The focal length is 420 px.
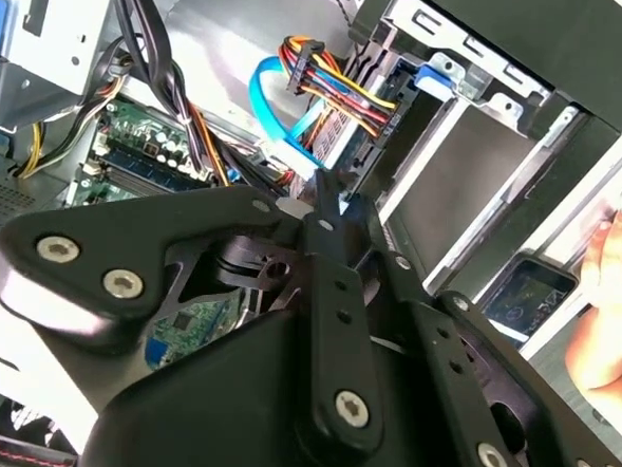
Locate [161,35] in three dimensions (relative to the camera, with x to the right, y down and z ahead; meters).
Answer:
(-0.075, -0.099, 0.207)

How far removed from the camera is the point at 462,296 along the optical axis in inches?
4.82

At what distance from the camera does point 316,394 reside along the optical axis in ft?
0.208

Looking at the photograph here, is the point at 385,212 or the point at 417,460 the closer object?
the point at 417,460

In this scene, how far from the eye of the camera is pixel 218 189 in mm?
108

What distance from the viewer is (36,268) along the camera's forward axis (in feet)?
0.205

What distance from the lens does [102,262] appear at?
0.229 ft

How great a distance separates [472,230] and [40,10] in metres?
0.215

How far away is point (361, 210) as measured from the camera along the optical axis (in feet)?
0.490

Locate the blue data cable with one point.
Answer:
(268, 118)

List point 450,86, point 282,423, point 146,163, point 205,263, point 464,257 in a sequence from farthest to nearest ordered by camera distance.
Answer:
1. point 146,163
2. point 464,257
3. point 450,86
4. point 205,263
5. point 282,423

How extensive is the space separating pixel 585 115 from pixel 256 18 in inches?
9.24

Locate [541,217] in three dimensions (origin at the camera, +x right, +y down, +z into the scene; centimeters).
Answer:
(11.3, -0.8, 20.4)

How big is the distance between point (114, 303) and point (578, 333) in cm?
56.7

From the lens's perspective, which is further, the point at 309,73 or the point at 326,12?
the point at 326,12

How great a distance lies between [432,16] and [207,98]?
0.221 meters

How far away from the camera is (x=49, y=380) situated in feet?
0.217

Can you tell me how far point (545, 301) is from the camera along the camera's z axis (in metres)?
0.441
